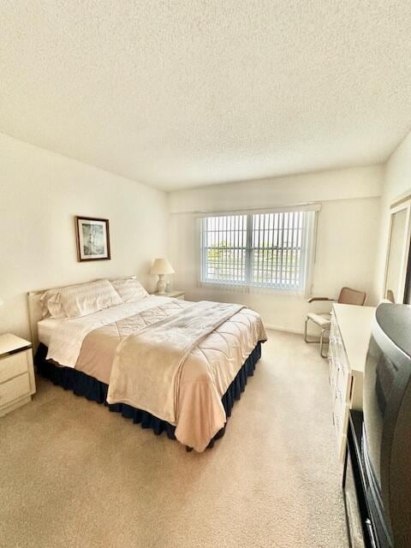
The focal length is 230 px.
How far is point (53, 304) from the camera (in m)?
2.58
